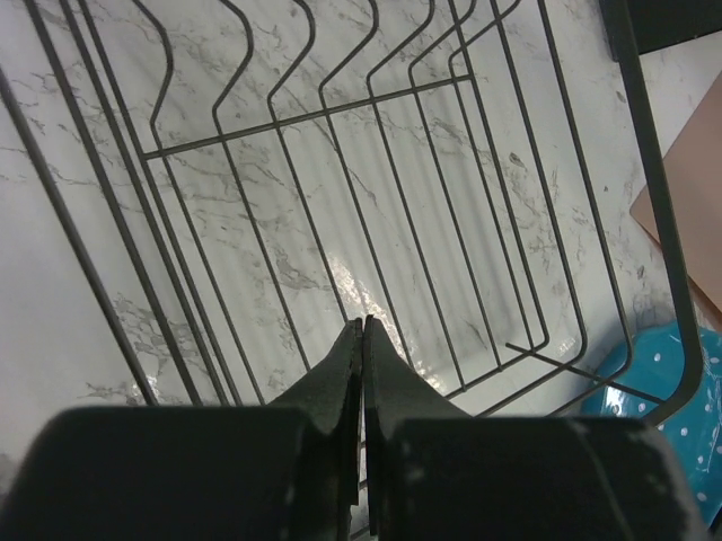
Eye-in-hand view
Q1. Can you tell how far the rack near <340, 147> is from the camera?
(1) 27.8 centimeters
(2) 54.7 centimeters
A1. (1) 27.8 centimeters

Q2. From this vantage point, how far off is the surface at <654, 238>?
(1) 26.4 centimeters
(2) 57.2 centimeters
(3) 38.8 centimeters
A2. (3) 38.8 centimeters

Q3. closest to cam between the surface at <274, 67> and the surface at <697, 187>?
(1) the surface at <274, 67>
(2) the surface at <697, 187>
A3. (1) the surface at <274, 67>

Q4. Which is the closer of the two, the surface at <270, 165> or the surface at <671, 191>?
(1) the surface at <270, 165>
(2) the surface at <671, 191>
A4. (1) the surface at <270, 165>

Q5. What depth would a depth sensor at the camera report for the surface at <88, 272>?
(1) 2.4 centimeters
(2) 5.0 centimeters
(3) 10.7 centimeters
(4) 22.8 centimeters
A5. (4) 22.8 centimeters

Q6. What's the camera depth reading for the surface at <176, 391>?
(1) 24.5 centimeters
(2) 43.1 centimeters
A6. (1) 24.5 centimeters

